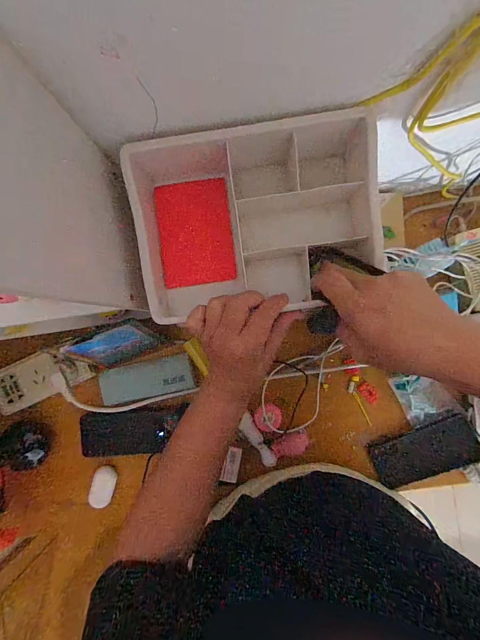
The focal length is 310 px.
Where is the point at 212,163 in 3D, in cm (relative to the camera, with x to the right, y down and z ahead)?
(-2.8, -16.1, 31.6)

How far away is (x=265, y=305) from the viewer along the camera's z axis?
0.301 metres

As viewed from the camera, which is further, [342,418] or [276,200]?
[342,418]

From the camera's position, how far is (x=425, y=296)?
24.3 cm

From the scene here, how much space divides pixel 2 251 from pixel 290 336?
15.91 inches

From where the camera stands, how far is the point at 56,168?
0.252 meters

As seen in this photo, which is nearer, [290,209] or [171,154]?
[171,154]

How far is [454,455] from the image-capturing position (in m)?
0.512

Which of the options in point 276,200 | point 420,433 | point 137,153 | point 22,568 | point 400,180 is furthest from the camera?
point 22,568

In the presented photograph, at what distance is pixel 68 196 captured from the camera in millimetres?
273

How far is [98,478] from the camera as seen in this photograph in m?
0.526

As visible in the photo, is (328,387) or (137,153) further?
(328,387)

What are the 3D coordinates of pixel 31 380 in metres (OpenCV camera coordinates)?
(-0.357, 0.103, 0.524)

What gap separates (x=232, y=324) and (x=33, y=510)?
2.325 ft

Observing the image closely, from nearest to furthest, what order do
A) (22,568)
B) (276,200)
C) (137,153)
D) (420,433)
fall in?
(137,153) → (276,200) → (420,433) → (22,568)

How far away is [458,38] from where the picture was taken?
220 mm

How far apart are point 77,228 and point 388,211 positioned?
455 millimetres

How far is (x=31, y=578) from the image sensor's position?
62.9cm

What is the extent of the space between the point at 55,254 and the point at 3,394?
38.7 cm

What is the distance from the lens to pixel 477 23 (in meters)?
0.209

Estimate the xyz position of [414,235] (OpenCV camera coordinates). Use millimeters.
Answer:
(301, -147, 528)

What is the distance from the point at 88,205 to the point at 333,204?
0.247m

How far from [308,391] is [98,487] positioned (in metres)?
0.394
